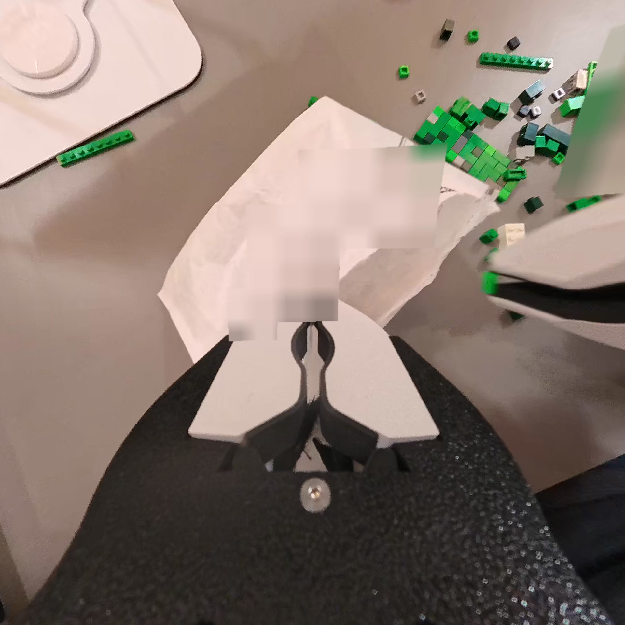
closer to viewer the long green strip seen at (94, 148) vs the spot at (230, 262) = the spot at (230, 262)
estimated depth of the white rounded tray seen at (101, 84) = 223 millimetres
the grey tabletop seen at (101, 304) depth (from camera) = 218 millimetres
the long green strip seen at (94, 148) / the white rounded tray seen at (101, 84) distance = 55 millimetres
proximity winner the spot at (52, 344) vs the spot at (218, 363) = the spot at (218, 363)
